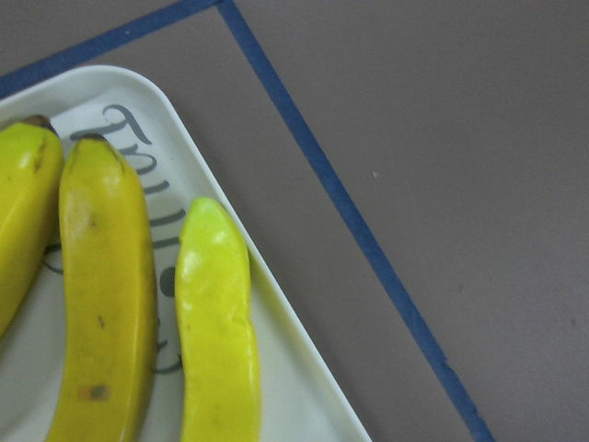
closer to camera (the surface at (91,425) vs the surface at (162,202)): The surface at (91,425).
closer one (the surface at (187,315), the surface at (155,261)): The surface at (187,315).
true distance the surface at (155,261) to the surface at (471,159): 0.178 m.
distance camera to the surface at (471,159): 0.241 m.
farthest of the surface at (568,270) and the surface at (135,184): The surface at (568,270).
